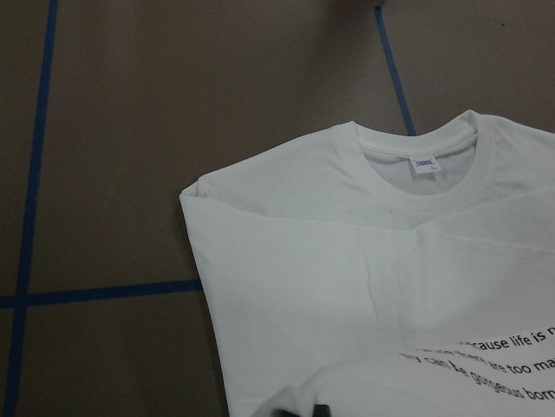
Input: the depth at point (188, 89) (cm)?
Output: Estimated at 44.6 cm.
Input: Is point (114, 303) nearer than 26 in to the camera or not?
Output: Yep
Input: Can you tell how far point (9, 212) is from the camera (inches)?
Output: Its depth is about 14.4 in.
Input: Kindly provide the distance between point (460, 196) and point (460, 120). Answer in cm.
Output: I'd say 10.3 cm.
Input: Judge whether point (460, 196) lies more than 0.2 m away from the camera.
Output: Yep
